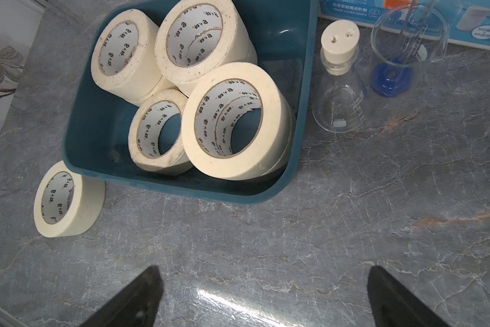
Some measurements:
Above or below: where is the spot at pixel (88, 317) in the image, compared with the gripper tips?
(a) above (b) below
(b)
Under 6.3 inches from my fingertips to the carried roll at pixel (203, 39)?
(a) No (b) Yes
(a)
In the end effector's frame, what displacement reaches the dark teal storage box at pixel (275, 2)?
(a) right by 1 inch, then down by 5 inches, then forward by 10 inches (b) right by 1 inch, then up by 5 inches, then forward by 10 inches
(b)
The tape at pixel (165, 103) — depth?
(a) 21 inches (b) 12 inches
(b)
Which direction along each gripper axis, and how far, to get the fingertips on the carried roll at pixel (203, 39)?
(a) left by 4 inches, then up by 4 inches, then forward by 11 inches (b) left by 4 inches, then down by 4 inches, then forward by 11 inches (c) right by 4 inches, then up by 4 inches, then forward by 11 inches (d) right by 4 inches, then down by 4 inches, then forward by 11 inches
(a)
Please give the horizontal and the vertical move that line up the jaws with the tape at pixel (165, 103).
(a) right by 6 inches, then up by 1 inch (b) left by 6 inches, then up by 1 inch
(b)
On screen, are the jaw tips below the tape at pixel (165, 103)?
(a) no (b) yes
(b)
